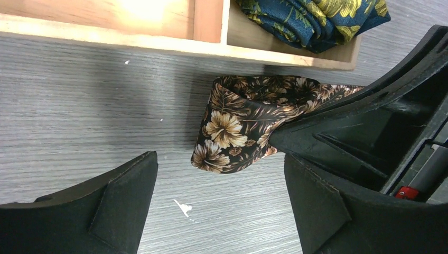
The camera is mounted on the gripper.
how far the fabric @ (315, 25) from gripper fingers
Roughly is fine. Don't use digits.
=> four inches
